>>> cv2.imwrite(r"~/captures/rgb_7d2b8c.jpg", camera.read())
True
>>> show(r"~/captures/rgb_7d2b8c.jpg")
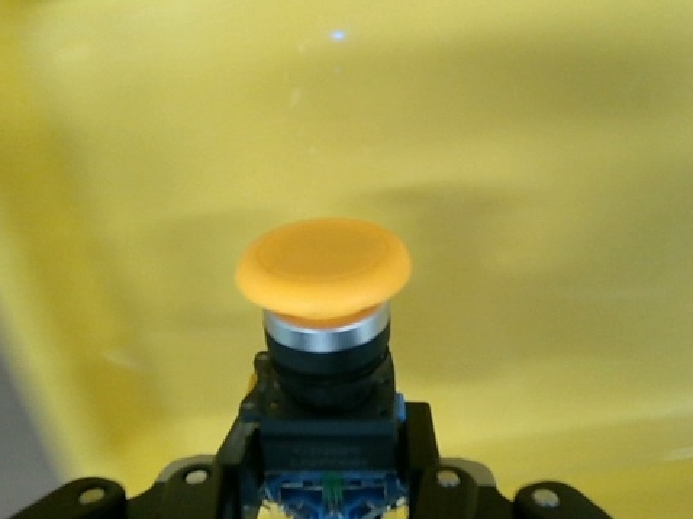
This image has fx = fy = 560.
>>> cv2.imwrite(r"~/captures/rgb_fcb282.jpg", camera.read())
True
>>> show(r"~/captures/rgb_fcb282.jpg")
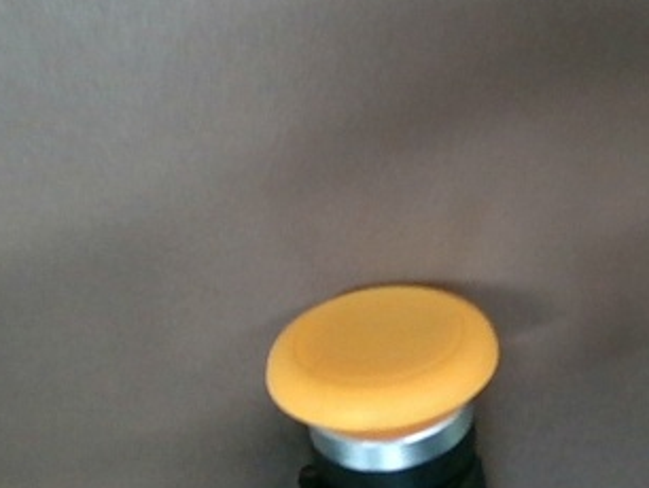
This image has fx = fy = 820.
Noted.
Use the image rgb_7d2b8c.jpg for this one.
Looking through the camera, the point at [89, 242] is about 205 millimeters away.
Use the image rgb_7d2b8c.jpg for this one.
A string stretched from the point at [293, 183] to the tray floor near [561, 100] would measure 95 millimeters.
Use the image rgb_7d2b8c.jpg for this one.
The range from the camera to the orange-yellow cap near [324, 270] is 122 millimeters.
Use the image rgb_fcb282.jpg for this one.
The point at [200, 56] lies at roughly 144 millimeters from the camera.
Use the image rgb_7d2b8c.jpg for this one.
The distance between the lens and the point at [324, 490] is 141 millimeters.
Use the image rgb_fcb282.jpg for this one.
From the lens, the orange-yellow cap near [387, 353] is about 138 millimeters away.
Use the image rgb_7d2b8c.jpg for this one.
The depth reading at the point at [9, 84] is 177 millimeters.
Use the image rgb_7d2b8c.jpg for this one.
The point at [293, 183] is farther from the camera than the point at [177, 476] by 73 millimeters.
